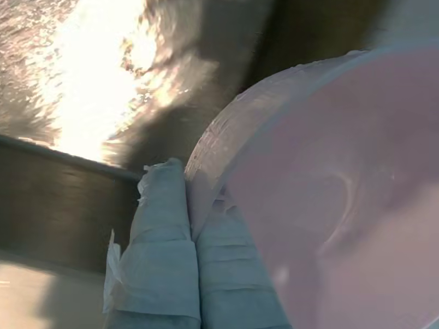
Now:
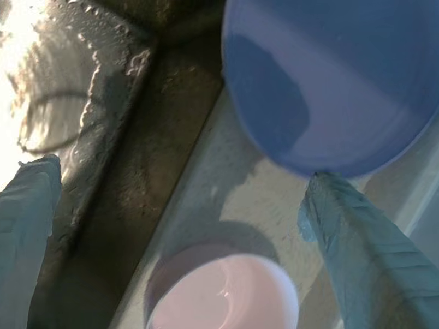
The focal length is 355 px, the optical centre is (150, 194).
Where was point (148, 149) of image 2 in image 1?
[321, 13]
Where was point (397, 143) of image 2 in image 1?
out of view
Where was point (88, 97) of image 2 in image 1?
out of view
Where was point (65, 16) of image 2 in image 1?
out of view
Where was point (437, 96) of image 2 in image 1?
out of view
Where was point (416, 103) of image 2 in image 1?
out of view
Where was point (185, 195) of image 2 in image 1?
[388, 41]
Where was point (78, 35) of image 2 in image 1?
out of view
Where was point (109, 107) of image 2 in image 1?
out of view
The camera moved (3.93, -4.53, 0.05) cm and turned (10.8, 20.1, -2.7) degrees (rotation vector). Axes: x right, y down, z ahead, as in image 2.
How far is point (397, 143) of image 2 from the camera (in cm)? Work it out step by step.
Match in image 1: out of view, so can't triangulate
Depth by eye ≈ 27.0 cm
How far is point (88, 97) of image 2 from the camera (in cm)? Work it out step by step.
Match in image 1: out of view, so can't triangulate
Depth by eye ≈ 44.9 cm
